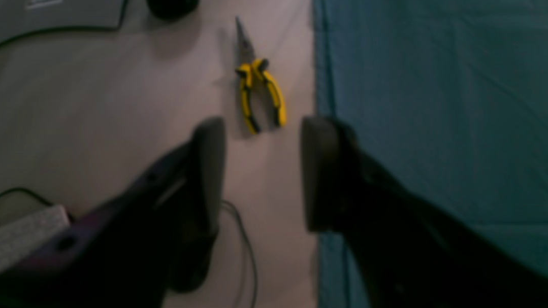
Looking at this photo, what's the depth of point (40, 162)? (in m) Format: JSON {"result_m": 0.414}
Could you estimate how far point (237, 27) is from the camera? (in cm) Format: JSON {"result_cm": 37.4}
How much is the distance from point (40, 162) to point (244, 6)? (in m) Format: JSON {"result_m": 0.385}
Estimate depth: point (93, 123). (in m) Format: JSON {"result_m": 0.407}
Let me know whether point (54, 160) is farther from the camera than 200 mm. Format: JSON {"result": true}
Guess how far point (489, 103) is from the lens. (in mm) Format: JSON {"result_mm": 324}
